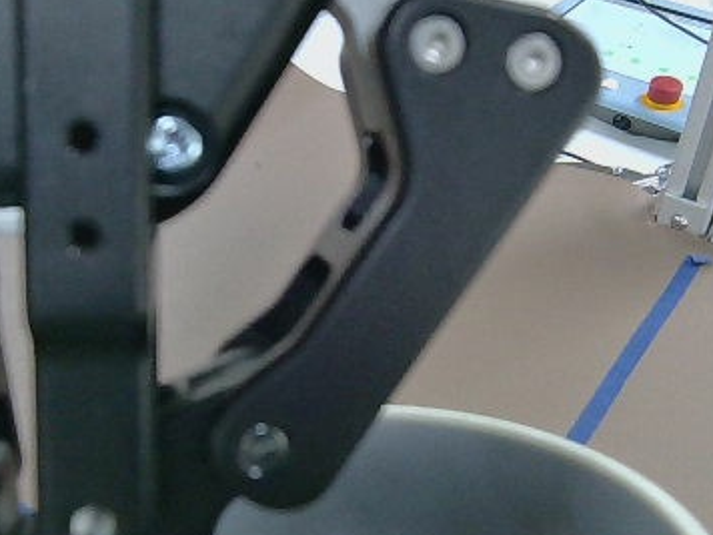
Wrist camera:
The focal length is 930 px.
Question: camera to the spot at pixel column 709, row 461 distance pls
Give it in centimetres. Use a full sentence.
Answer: The spot at pixel column 709, row 461 sits 44.7 centimetres from the camera.

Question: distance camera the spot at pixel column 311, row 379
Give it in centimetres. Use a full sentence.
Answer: The spot at pixel column 311, row 379 has a depth from the camera of 10.0 centimetres.

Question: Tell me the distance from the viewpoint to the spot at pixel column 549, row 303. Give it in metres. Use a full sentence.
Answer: The range from the camera to the spot at pixel column 549, row 303 is 0.530 metres.

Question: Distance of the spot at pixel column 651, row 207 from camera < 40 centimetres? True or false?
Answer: false

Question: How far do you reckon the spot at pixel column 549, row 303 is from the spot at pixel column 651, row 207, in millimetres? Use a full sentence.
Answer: In the real scene, the spot at pixel column 549, row 303 and the spot at pixel column 651, row 207 are separated by 116 millimetres, point to point.

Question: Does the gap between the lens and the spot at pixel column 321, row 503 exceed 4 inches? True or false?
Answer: true

